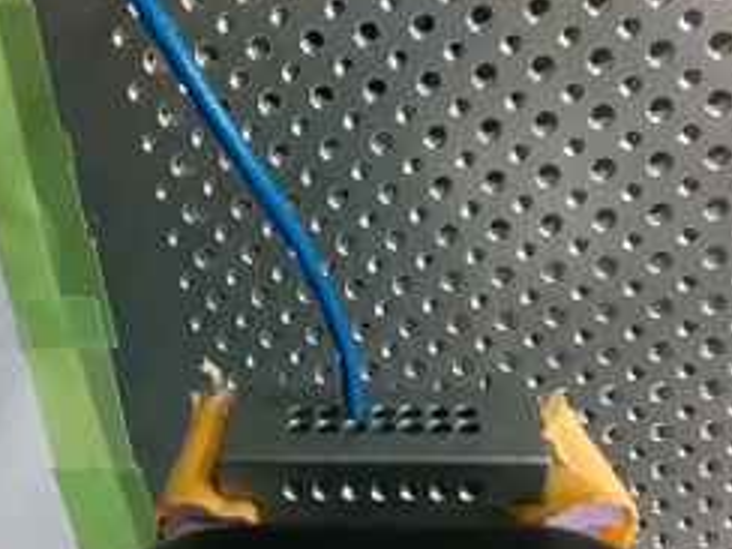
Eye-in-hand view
> Checking: how far is point column 325, row 418 from my camera right now, in centimeters?
12.0 centimetres
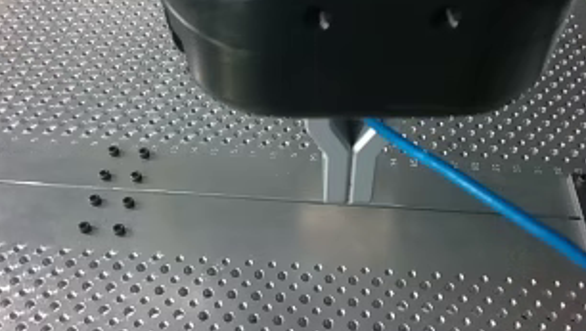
> Checking: how far is point column 554, row 173 from my camera right now, in centimeters?
56.4 centimetres
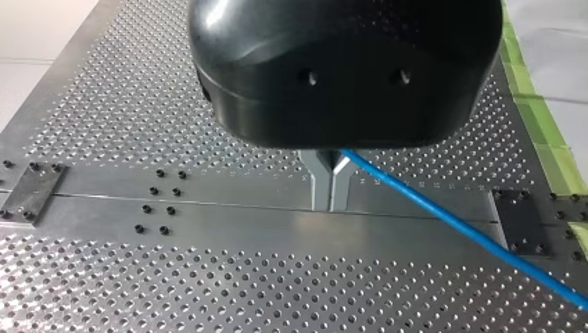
> Checking: how far is point column 135, row 199 from my camera right now, in centimeters?
54.8 centimetres
